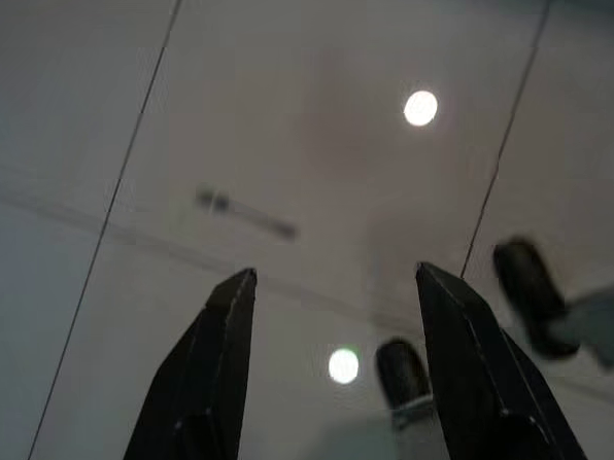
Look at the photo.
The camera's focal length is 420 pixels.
depth from camera for the point at [507, 97]
[A] 68 cm
[B] 132 cm
=> A
Relative to the camera, is the point at [22, 148] farther off than the point at [531, 326]?
[A] No
[B] Yes
=> B
Determine whether the point at [218, 289] or the point at [543, 444] is closer to the camera.
[A] the point at [543, 444]
[B] the point at [218, 289]
=> A
Camera distance of the point at [491, 241]?
[A] 67 cm
[B] 102 cm
=> A
How far is the point at [567, 451] from me, looking through this camera?
[A] 9 cm
[B] 4 cm
[C] 6 cm
=> C
